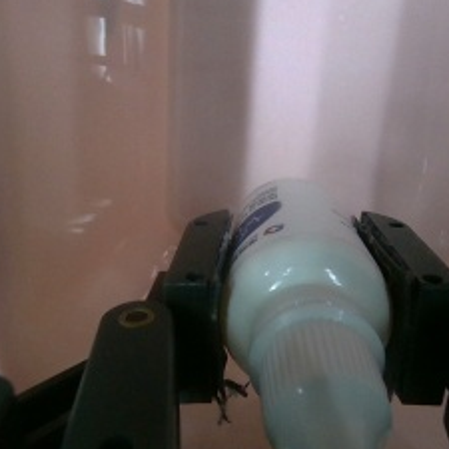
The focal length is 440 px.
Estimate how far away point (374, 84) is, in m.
0.18
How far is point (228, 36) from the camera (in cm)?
18.1
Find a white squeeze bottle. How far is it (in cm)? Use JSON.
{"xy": [306, 306], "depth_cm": 7.0}
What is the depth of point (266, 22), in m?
0.18
